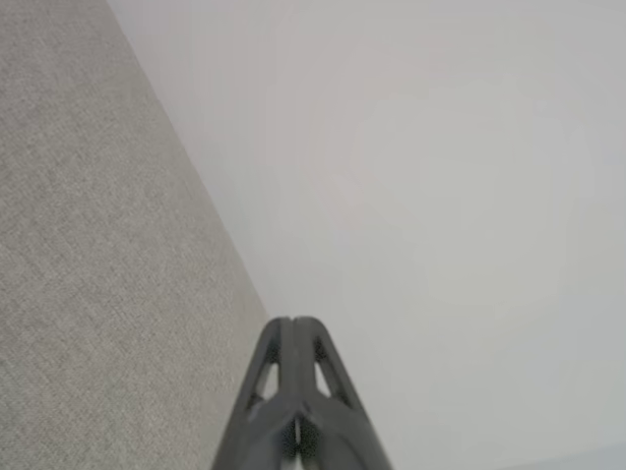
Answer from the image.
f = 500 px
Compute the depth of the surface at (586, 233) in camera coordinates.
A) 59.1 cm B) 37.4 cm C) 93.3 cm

A

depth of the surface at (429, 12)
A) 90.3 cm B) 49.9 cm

B

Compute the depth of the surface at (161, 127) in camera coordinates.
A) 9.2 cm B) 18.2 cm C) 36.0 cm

C

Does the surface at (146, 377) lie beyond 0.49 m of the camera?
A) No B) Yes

A

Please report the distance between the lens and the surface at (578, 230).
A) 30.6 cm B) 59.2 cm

B

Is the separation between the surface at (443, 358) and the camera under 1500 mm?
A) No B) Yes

B

